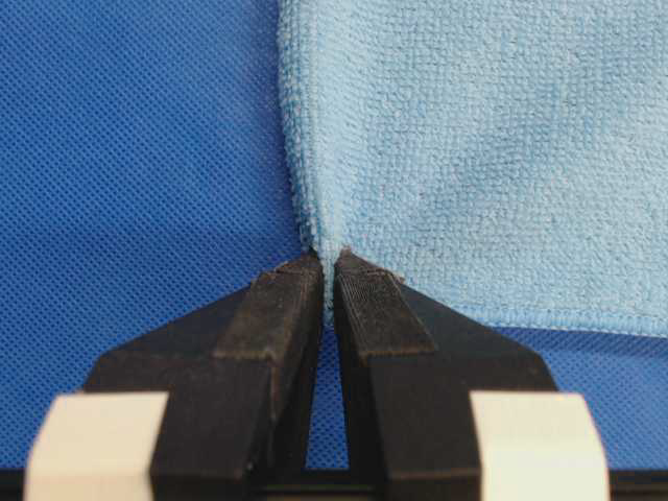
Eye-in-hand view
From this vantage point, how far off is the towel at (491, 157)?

around 6.2 inches

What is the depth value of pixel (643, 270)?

around 6.2 inches

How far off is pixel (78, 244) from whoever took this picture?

around 6.4 inches

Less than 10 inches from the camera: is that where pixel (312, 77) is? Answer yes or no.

yes

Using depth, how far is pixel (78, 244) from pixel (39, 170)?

around 0.8 inches

